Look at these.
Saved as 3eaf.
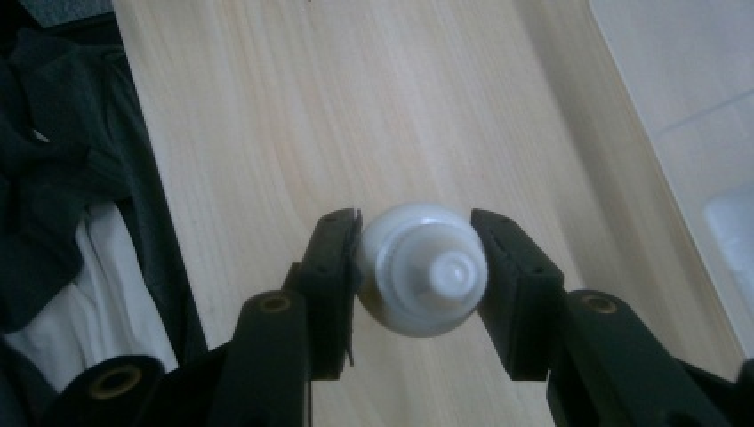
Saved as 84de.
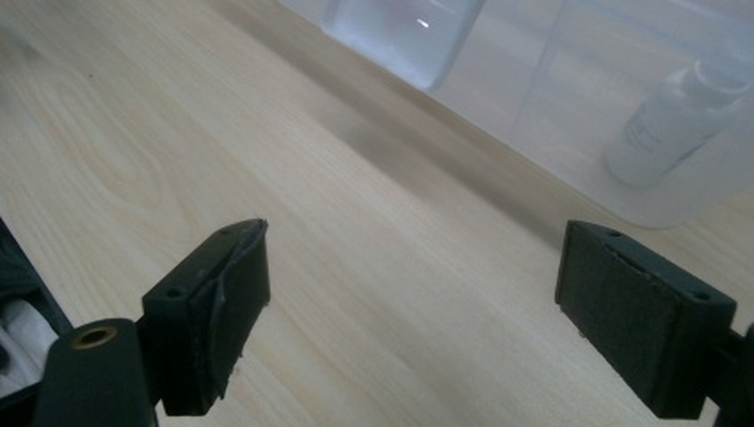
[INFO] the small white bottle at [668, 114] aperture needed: 2.9 cm
